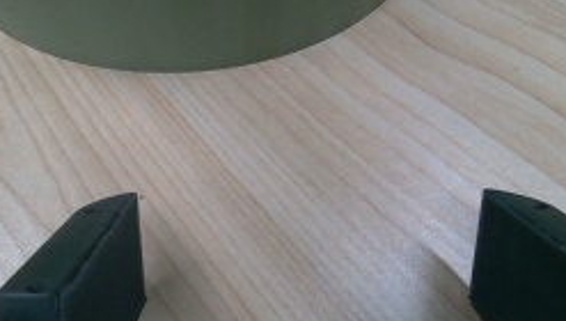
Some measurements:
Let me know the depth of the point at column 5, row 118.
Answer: The range from the camera to the point at column 5, row 118 is 12.4 cm.
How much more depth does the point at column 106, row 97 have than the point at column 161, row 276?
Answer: The additional distance from the camera to the point at column 106, row 97, beyond the point at column 161, row 276, is 2.6 cm.
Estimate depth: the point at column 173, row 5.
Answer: From the lens, the point at column 173, row 5 is about 11.5 cm away.
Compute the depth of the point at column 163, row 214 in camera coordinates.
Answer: The point at column 163, row 214 lies at roughly 11.2 cm from the camera.
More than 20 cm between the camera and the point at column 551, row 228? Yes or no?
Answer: no
